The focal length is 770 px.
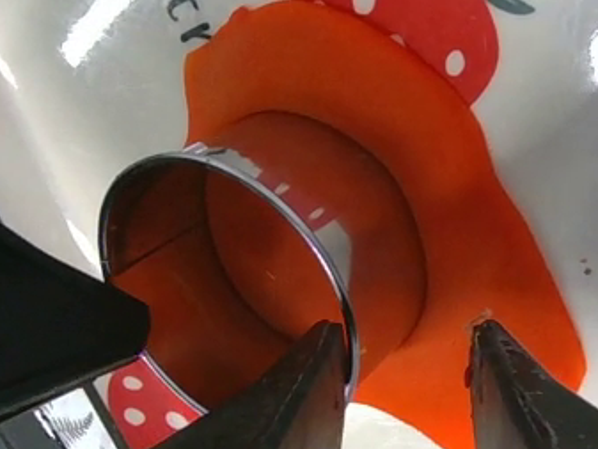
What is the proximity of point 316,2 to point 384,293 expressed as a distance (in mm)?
61

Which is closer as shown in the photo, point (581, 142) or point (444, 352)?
point (581, 142)

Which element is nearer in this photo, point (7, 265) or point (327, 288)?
point (7, 265)

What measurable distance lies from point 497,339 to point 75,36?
0.468 ft

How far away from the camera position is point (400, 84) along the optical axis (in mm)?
155

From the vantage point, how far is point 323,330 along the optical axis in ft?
0.454

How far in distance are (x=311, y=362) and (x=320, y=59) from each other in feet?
0.237

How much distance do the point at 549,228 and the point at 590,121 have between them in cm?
2.4

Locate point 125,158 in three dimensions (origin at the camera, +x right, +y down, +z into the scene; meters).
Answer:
(-0.047, -0.018, 0.221)

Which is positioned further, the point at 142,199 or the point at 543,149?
the point at 142,199

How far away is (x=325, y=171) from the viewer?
0.159 metres

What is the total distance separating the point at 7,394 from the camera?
154mm

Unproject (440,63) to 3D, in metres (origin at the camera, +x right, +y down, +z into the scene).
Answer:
(0.028, -0.031, 0.147)

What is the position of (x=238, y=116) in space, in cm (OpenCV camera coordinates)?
(-1.3, -2.5, 18.5)

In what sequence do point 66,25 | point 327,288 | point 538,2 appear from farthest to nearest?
point 66,25 > point 327,288 > point 538,2

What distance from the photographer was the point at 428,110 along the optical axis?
0.502 feet

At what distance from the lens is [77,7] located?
0.675 feet

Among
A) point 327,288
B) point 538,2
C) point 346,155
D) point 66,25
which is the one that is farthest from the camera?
point 66,25

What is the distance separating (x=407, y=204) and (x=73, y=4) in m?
0.103

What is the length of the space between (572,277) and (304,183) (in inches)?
2.24

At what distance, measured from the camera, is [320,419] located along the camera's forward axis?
0.367 feet

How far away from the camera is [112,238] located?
0.597 ft

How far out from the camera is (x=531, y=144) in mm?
142
